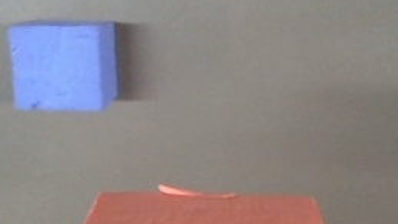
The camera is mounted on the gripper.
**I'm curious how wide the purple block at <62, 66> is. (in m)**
approx. 0.075 m

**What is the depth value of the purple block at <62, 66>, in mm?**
approx. 408 mm

